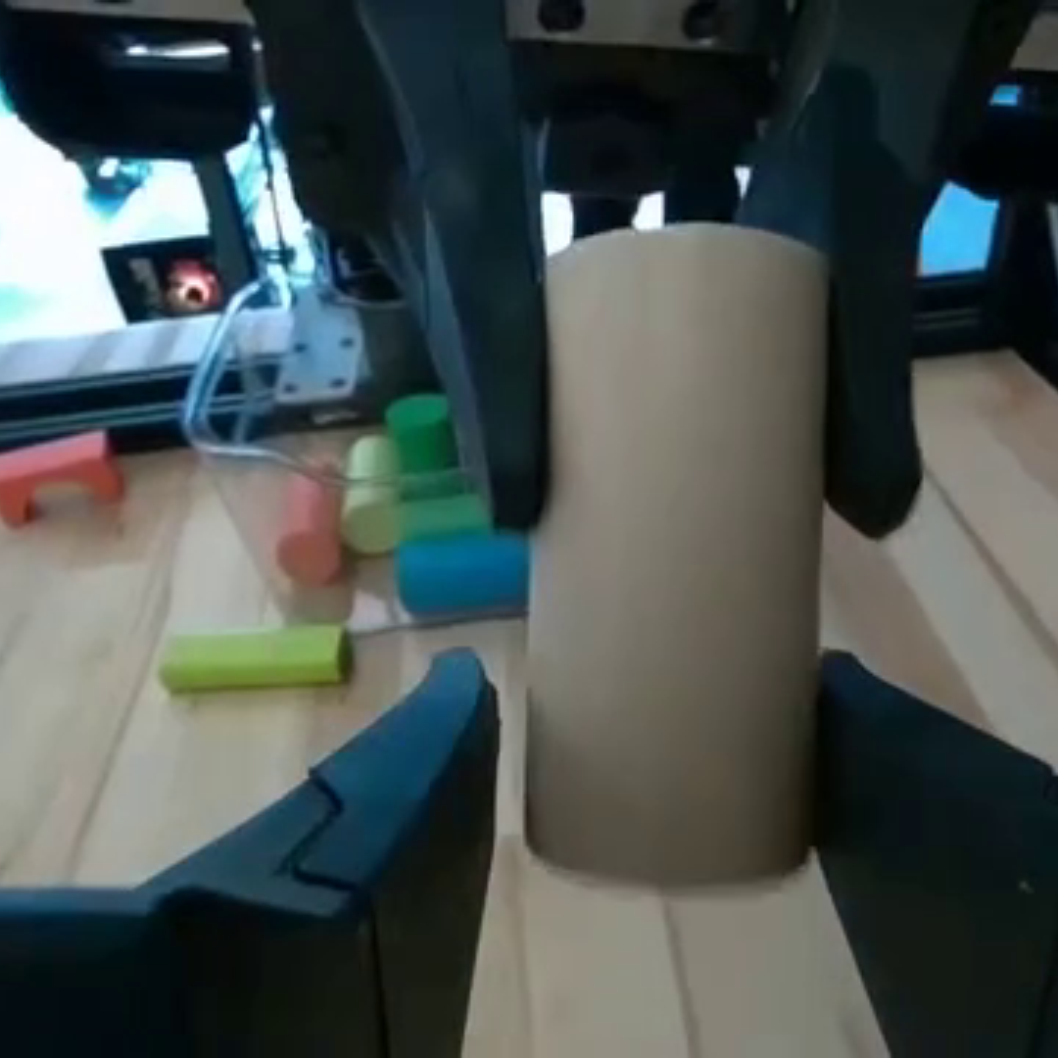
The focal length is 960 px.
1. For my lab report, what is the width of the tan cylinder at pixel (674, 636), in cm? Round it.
3
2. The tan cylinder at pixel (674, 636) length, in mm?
59
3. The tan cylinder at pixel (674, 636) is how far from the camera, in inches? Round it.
3
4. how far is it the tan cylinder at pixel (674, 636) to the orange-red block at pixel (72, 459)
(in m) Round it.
0.50
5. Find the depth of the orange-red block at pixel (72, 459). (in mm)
507
